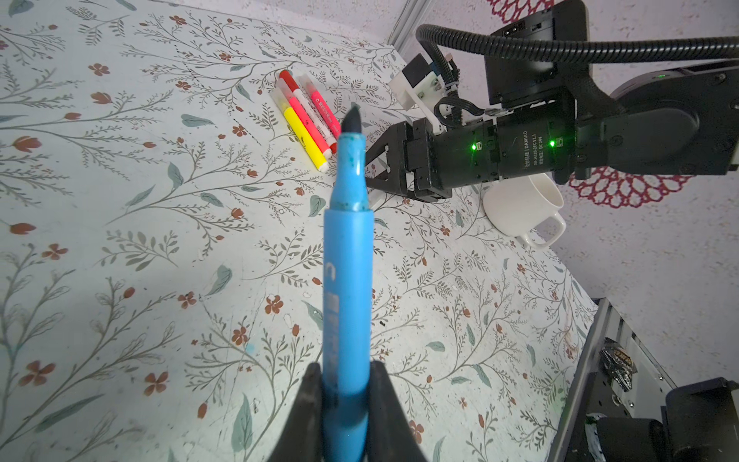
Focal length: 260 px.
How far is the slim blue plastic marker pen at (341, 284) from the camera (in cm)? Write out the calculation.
True size ≈ 1.3 cm
Edge pixels: (323, 284), (371, 284)
Size in pixels = 371 - 323 = 48 px
Distance = focal length · true size / size in pixels = 260 · 1.3 / 48 = 7.0 cm
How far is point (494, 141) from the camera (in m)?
0.236
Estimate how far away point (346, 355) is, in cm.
6.8
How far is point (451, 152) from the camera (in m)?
0.255
